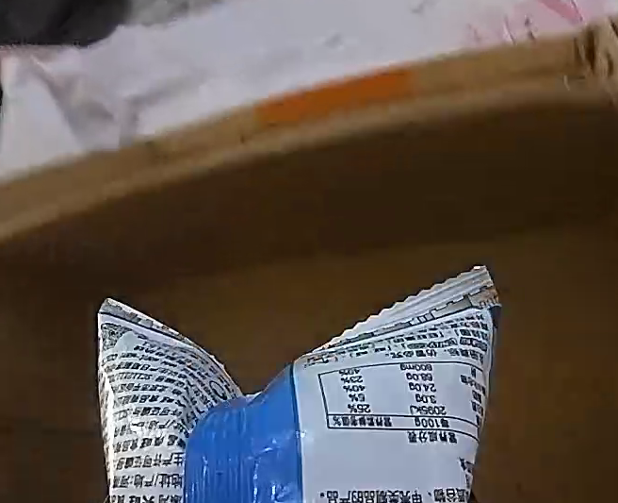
Query: From the camera, how far is the surface at (221, 193)?
Options: 0.293 metres | 0.192 metres
Result: 0.192 metres
Query: Identify whichever of the surface at (339, 402) and the surface at (242, 219) lies farther from the camera.
Options: the surface at (242, 219) | the surface at (339, 402)
Result: the surface at (242, 219)
Query: which of the surface at (366, 376) and the surface at (203, 342) does the camera see from farther away
Options: the surface at (366, 376) | the surface at (203, 342)
Result: the surface at (203, 342)
Query: Please verify whether the lens is less than 0.09 metres from the surface at (455, 198).
Options: Yes | No
Result: No
Query: How far off is the surface at (145, 290) from whoever took this picture?
Options: 0.544 metres | 0.302 metres | 0.167 metres
Result: 0.302 metres
